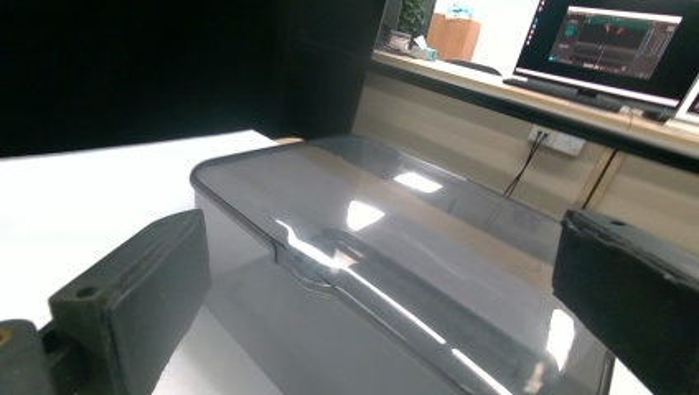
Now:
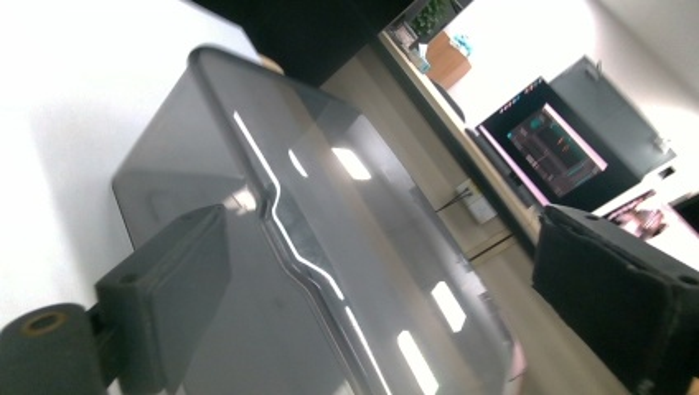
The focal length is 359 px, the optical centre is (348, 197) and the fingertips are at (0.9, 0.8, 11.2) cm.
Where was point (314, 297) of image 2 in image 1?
[338, 298]
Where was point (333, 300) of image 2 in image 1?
[363, 294]
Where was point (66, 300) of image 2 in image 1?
out of view
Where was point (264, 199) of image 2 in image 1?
[274, 246]
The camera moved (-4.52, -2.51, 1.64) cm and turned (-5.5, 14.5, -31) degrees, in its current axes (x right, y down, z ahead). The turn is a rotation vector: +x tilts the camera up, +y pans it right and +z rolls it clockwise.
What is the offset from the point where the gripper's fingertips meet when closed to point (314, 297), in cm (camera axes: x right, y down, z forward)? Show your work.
In image 1: (338, 298)
Lens distortion: small
With the camera's turn undone = (338, 298) rotated by (5.5, -14.5, 31) degrees = (206, 223)
Shift in x = 206 - 314 = -108 px
Pixels from centre = 206 - 348 = -142 px
Depth = (focal length * move right - pixels from centre * move ahead) / shift = (359 * (-4.52) - (-142) * 1.64) / (-108) = (-1622.68 - (-232.88)) / (-108) = -1389.8 / (-108) = 12.9 cm
Right of the camera = (x - centre x) * depth / focal length = (314 - 348) * 12.9 / 359 = -1.2 cm
Down from the camera = (y - centre y) * depth / focal length = (297 - 197) * 12.9 / 359 = 3.6 cm
From the fingertips = (right, down, depth) - fingertips = (-1.2, 3.6, 12.9) - (0.9, 0.8, 11.2) = (-2.1, 2.8, 1.7) cm
Between the fingers? no
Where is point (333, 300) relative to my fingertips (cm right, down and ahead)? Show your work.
In image 1: (363, 294)
Lens distortion: small
With the camera's turn undone = (363, 294) rotated by (5.5, -14.5, 31) degrees = (231, 232)
Shift in x = 231 - 333 = -102 px
Pixels from centre = 231 - 348 = -117 px
Depth = (focal length * move right - pixels from centre * move ahead) / shift = (359 * (-4.52) - (-117) * 1.64) / (-102) = (-1622.68 - (-191.88)) / (-102) = -1430.8 / (-102) = 14.0 cm
Right of the camera = (x - centre x) * depth / focal length = (333 - 348) * 14.0 / 359 = -0.6 cm
Down from the camera = (y - centre y) * depth / focal length = (300 - 197) * 14.0 / 359 = 4.0 cm
From the fingertips = (right, down, depth) - fingertips = (-0.6, 4.0, 14.0) - (0.9, 0.8, 11.2) = (-1.5, 3.2, 2.8) cm
Between the fingers? no
